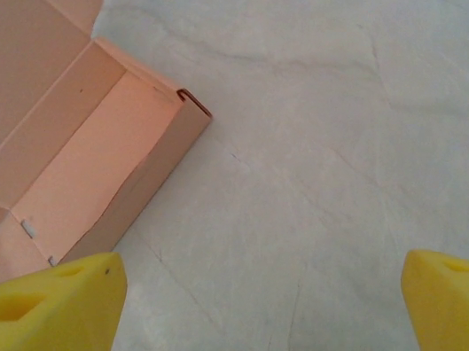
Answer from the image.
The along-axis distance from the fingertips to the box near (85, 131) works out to 186 millimetres.
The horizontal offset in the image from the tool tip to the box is 141 millimetres to the left.
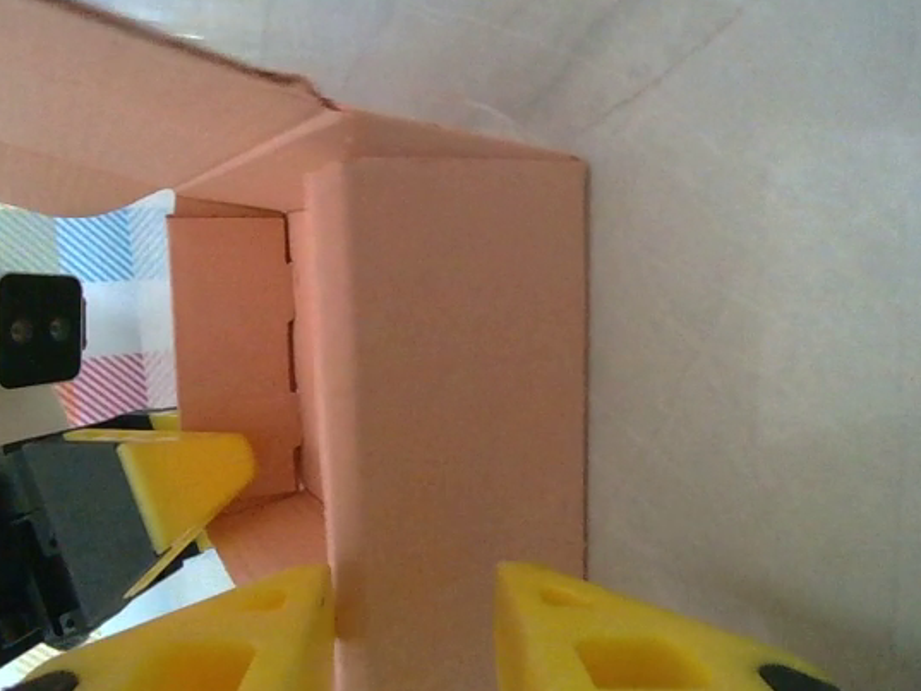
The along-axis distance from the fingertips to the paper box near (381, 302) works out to 20 millimetres.
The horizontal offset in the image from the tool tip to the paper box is 4 millimetres to the left.
